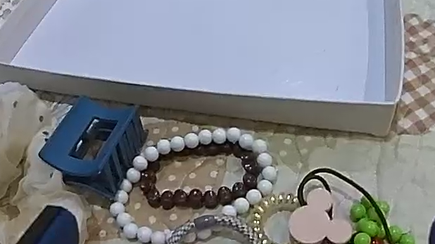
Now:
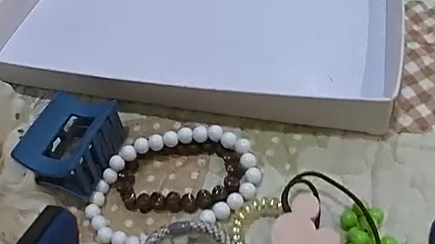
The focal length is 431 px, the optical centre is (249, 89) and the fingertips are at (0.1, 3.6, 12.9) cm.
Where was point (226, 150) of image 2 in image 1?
[244, 150]
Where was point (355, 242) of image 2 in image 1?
[365, 231]
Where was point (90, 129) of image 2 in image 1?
[114, 131]
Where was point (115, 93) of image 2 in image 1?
[133, 98]
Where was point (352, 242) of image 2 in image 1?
[363, 231]
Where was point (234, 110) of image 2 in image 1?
[247, 113]
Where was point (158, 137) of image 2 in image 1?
[179, 139]
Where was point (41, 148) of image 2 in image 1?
[67, 149]
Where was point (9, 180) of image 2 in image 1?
[36, 180]
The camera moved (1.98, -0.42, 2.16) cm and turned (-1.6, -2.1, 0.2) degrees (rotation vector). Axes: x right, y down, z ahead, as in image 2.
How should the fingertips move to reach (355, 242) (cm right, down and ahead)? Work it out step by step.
In image 1: (365, 231)
Lens distortion: too large to triangulate
Depth ≈ 20.1 cm
Right of the camera ≈ 5.3 cm
Down from the camera ≈ 7.6 cm
From the fingertips = (right, down, depth) - fingertips = (5.3, 7.6, 20.1) - (0.1, 3.6, 12.9) = (5.2, 4.0, 7.2) cm
Between the fingers? no
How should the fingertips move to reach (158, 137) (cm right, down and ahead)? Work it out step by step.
In image 1: (179, 139)
Lens distortion: small
With the camera's turn undone = (179, 139) rotated by (1.6, 2.1, -0.2) degrees = (195, 127)
Parallax in x = 195 - 158 = 37 px
Pixels from centre = 195 - 249 = -54 px
Depth = (focal length * move right - pixels from centre * move ahead) / parallax = (431 * 1.98 - (-54) * 2.16) / 37 = (853.38 - (-116.64)) / 37 = 970.02 / 37 = 26.2 cm
Right of the camera = (x - centre x) * depth / focal length = (158 - 249) * 26.2 / 431 = -5.5 cm
Down from the camera = (y - centre y) * depth / focal length = (137 - 89) * 26.2 / 431 = 2.9 cm
From the fingertips = (right, down, depth) - fingertips = (-5.5, 2.9, 26.2) - (0.1, 3.6, 12.9) = (-5.6, -0.7, 13.3) cm
Between the fingers? no
